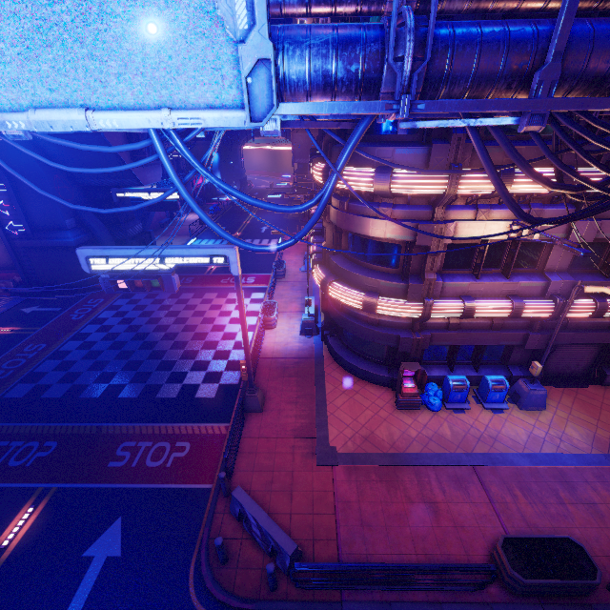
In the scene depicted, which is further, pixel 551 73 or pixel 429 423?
pixel 429 423

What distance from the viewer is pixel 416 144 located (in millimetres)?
9789

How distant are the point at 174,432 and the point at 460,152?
14540 mm

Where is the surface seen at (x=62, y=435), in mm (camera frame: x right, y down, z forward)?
(-9941, 5332, 12500)

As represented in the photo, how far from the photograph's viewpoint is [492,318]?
42.8 ft

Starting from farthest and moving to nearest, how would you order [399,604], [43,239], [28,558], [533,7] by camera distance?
[43,239] > [28,558] > [399,604] > [533,7]

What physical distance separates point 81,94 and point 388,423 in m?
13.3

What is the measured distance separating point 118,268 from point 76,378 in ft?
28.9

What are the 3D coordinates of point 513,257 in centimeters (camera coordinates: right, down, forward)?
(790, -179, 1157)

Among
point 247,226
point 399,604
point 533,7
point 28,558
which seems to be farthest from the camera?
point 247,226

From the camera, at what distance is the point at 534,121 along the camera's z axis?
573 cm

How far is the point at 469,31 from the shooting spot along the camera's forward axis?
5.41 meters

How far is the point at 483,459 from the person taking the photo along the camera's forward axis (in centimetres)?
1108

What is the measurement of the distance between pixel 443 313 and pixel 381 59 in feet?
29.3

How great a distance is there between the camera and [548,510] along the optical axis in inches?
377

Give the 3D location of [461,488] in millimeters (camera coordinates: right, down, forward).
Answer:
(5249, 6143, 10211)

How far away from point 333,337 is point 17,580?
545 inches

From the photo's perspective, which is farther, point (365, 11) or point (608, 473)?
point (608, 473)

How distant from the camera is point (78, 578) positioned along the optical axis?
8398mm

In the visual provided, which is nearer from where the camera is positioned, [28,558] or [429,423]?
[28,558]

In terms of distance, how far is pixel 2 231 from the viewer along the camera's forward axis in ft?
74.7

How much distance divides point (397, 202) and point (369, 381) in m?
8.23

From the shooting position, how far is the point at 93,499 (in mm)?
10227
